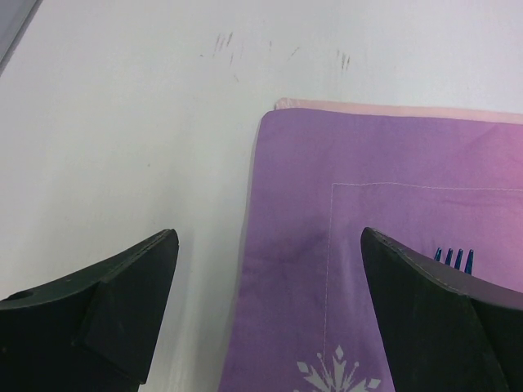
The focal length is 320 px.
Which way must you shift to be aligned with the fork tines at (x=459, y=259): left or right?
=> right
